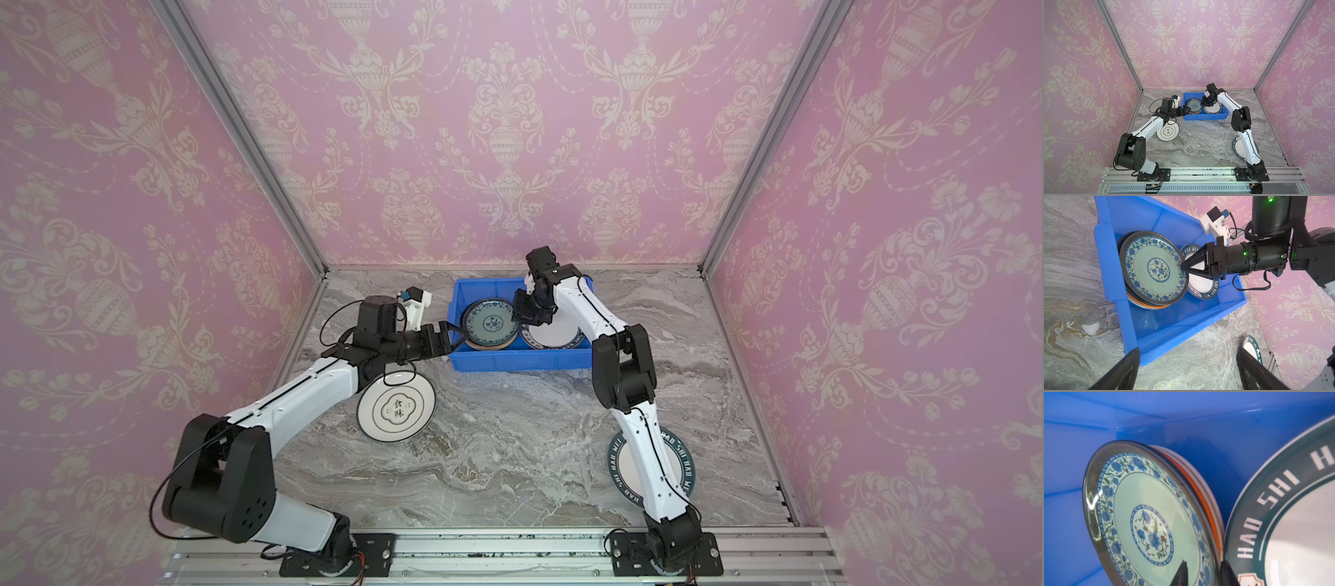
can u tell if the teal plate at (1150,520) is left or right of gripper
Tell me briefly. The teal plate at (1150,520) is positioned to the gripper's left.
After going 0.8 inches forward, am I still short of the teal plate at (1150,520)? Yes.
